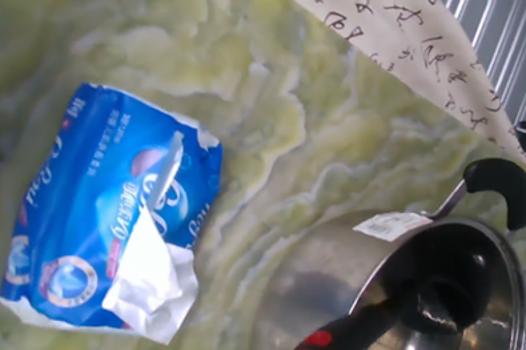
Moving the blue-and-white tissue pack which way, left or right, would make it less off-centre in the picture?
right

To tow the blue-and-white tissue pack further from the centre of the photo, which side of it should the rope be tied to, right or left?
left

